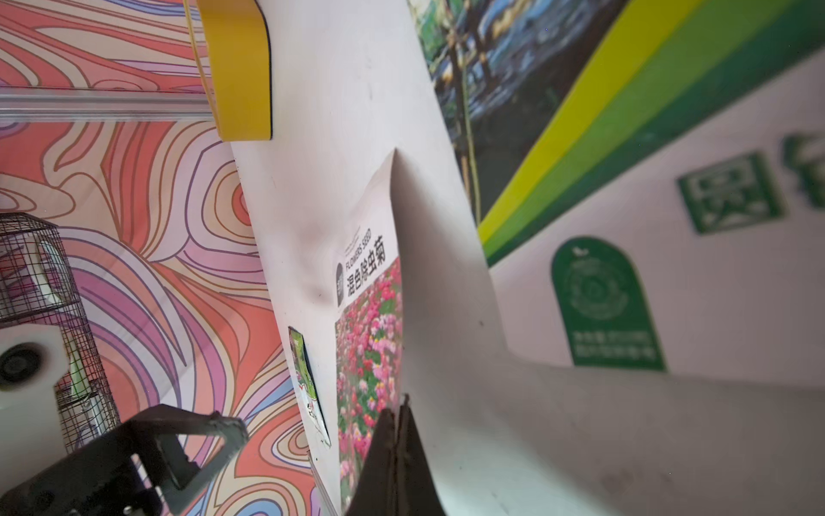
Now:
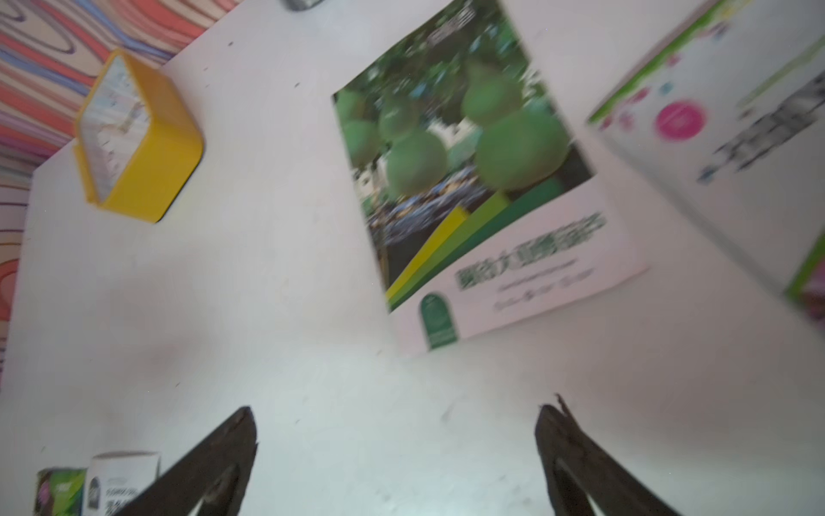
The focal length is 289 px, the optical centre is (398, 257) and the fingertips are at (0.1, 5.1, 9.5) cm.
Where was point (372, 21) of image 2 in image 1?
out of view
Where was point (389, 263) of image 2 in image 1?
[479, 168]
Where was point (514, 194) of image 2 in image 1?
out of view
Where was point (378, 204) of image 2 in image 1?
[451, 21]
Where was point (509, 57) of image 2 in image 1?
out of view
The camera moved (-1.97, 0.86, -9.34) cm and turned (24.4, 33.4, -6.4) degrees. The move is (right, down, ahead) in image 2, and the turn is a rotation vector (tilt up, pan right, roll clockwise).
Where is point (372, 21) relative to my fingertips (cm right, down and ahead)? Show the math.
Same point in image 1: out of view, so can't triangulate
Depth by eye: about 21.2 cm
Right of the camera: about -1.9 cm
Down from the camera: about -16.2 cm
From the fingertips = (right, down, depth) - fingertips = (-1.9, -16.2, 21.2) - (0.1, 5.1, 9.5) = (-2.0, -21.3, 11.7) cm
Is that point where the fingertips would close? no
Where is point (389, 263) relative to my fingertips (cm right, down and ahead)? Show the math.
Same point in image 1: (479, 168)
Lens distortion: small
With the camera's turn undone = (479, 168) rotated by (-24.4, -33.4, 6.4) degrees = (306, 297)
Disparity in x = 306 - 389 = -83 px
Pixels from centre = 306 - 398 = -92 px
Depth = (focal length * move right - pixels from centre * move ahead) / disparity = (289 * (-1.97) - (-92) * (-9.34)) / (-83) = (-569.33 - 859.28) / (-83) = -1428.61 / (-83) = 17.2 cm
Right of the camera = (x - centre x) * depth / focal length = (389 - 398) * 17.2 / 289 = -0.5 cm
Down from the camera = (y - centre y) * depth / focal length = (263 - 257) * 17.2 / 289 = 0.4 cm
From the fingertips = (right, down, depth) - fingertips = (-0.5, 0.4, 17.2) - (0.1, 5.1, 9.5) = (-0.6, -4.7, 7.7) cm
Is that point where the fingertips would close? no
